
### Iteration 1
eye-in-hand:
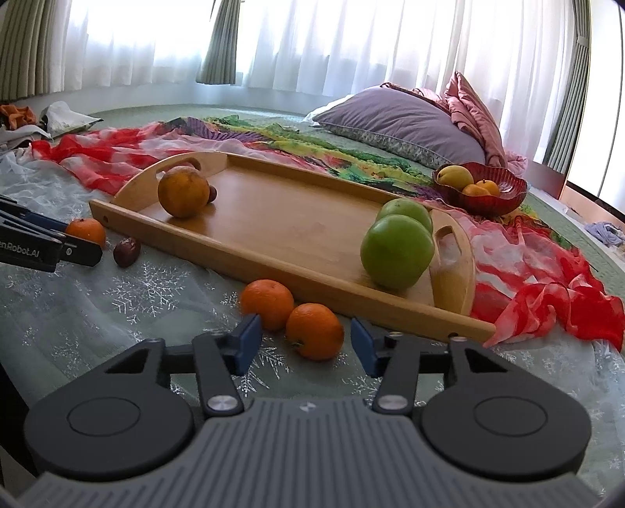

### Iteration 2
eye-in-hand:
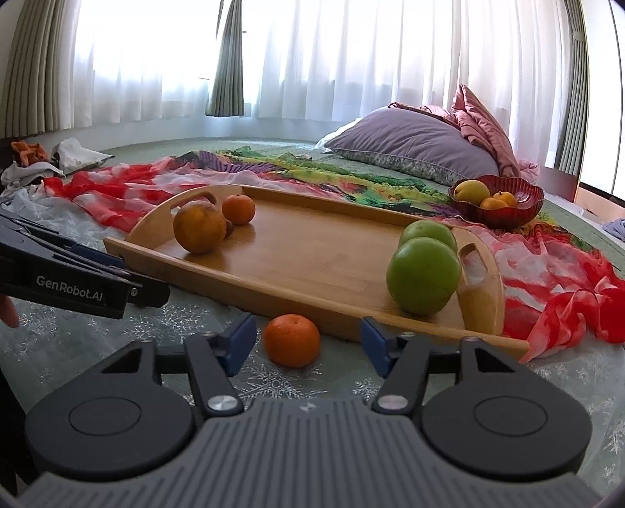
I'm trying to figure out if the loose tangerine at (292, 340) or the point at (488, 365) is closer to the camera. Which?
The point at (488, 365)

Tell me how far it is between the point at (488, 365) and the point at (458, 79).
Around 1.764 m

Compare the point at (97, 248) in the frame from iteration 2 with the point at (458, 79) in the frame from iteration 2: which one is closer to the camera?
The point at (97, 248) in the frame from iteration 2

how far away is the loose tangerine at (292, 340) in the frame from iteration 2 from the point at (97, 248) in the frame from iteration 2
Around 0.258 m

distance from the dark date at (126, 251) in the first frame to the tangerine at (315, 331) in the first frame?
Around 0.158 m

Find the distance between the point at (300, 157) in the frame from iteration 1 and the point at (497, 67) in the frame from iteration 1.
Around 1.542 m

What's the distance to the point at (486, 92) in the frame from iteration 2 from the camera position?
Around 1.279 m

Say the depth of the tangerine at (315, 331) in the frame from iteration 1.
Around 0.158 m

